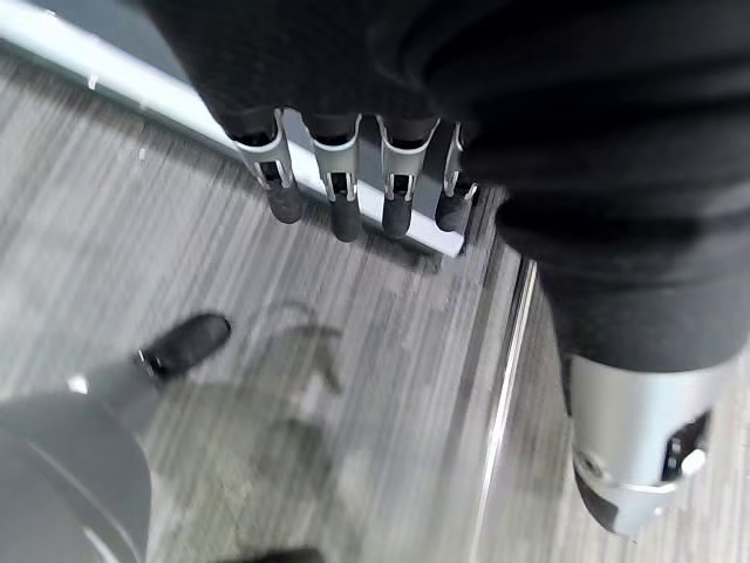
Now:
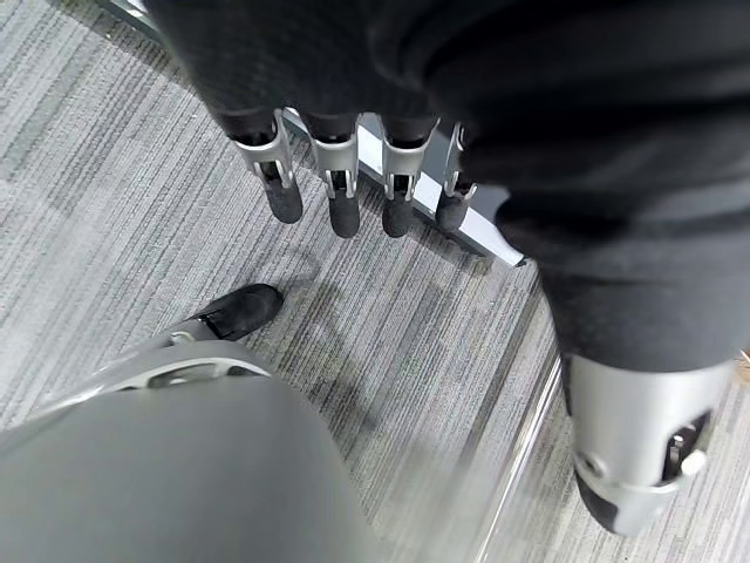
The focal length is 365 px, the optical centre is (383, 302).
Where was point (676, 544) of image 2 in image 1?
[684, 519]
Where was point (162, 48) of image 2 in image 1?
[81, 98]
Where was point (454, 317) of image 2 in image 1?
[412, 319]
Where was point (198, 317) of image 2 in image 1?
[139, 353]
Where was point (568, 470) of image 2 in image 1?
[557, 460]
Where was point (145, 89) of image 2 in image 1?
[66, 137]
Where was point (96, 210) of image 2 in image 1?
[24, 260]
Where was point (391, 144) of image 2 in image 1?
on the gripper
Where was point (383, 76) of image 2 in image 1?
on the gripper
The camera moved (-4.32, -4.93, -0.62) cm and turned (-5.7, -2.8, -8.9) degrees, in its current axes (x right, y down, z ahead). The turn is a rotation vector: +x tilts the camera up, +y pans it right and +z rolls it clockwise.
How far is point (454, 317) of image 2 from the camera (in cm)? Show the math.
In image 1: (412, 319)
Lens distortion: small
Without the rotation = (412, 319) rotated by (5.7, 2.8, 8.9) degrees = (430, 288)
Disparity in y = 288 - 317 = -29 px
Pixels from centre = 288 - 302 = -14 px
Depth = (focal length * move down - pixels from centre * move ahead) / disparity = (365 * (-4.93) - (-14) * (-0.62)) / (-29) = (-1799.45 - 8.68) / (-29) = -1808.13 / (-29) = 62.3 cm
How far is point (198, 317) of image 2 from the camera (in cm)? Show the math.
In image 1: (139, 353)
Lens distortion: small
Without the rotation = (139, 353) rotated by (5.7, 2.8, 8.9) degrees = (163, 280)
Disparity in y = 280 - 317 = -37 px
Pixels from centre = 280 - 302 = -22 px
Depth = (focal length * move down - pixels from centre * move ahead) / disparity = (365 * (-4.93) - (-22) * (-0.62)) / (-37) = (-1799.45 - 13.64) / (-37) = -1813.09 / (-37) = 49.0 cm
